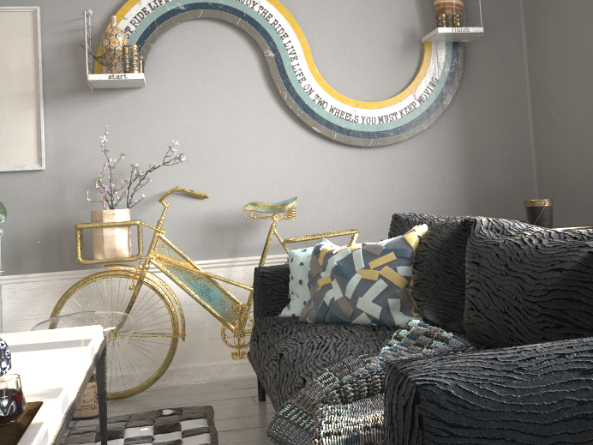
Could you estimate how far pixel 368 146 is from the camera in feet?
13.1

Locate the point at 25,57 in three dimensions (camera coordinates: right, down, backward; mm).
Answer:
(-1323, -809, -3712)

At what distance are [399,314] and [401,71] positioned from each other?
177 cm

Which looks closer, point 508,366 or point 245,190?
point 508,366

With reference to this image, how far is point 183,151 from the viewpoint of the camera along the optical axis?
3869 millimetres

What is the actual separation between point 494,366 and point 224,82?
284 centimetres

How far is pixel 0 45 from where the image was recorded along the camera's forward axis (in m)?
3.69

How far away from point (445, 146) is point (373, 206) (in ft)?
1.72

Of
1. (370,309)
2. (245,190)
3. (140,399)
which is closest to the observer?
(370,309)

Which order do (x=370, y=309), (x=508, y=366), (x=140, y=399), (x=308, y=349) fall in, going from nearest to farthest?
(x=508, y=366), (x=308, y=349), (x=370, y=309), (x=140, y=399)

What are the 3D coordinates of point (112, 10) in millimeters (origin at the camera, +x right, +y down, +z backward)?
(-929, -1068, -3791)

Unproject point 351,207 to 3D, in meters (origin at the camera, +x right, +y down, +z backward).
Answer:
(0.29, -0.08, -4.02)

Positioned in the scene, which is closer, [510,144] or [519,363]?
[519,363]

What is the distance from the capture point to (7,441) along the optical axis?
135 cm

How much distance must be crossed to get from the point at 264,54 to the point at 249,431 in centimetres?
187

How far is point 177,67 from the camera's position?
385 centimetres

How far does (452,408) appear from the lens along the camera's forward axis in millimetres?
1244

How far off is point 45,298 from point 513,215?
8.11 feet

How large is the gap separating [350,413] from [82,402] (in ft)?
6.68

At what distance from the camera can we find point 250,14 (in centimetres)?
387

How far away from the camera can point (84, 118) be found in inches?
149

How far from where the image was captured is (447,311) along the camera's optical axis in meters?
2.57
